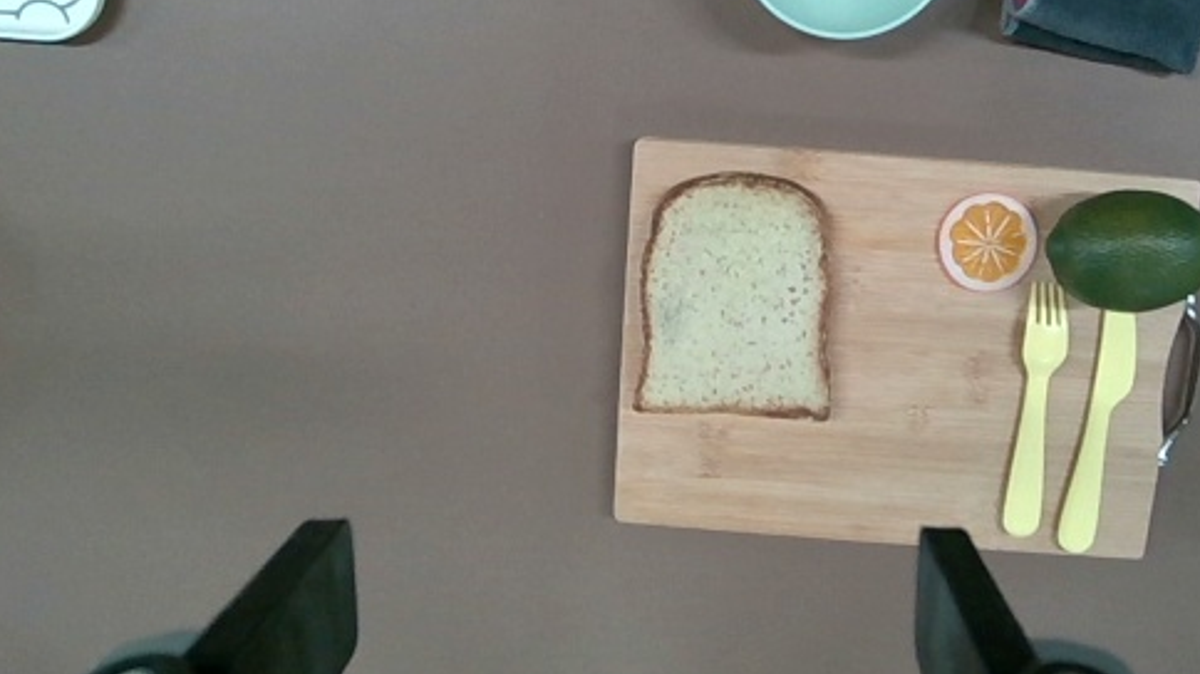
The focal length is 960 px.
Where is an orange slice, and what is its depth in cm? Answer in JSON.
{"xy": [985, 234], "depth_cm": 55.3}
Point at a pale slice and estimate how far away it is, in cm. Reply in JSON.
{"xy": [737, 249], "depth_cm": 55.0}
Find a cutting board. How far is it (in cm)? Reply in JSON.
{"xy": [908, 452], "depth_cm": 58.1}
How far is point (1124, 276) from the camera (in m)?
0.501
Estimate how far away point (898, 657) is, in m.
0.611
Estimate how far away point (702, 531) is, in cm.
60.2
